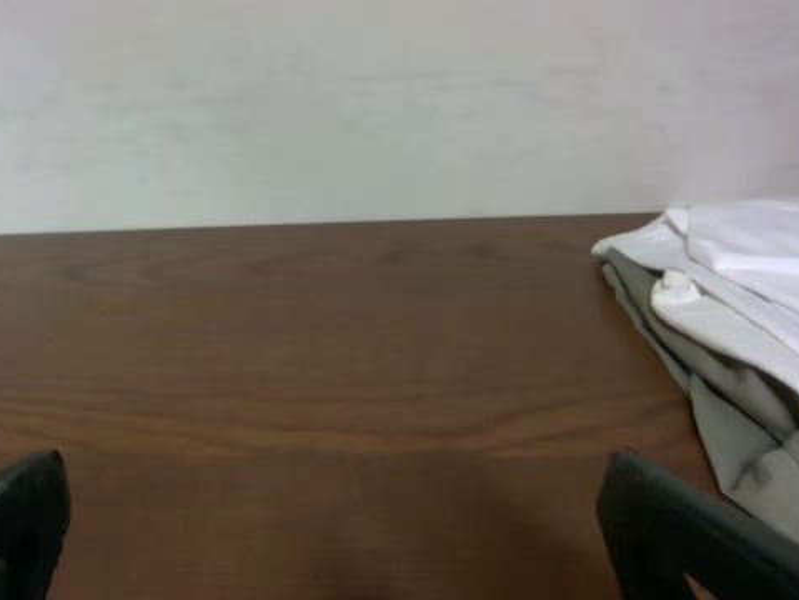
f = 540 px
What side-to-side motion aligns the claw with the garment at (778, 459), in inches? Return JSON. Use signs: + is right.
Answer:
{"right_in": 8.5}
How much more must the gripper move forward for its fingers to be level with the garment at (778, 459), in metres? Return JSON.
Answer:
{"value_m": 0.134}
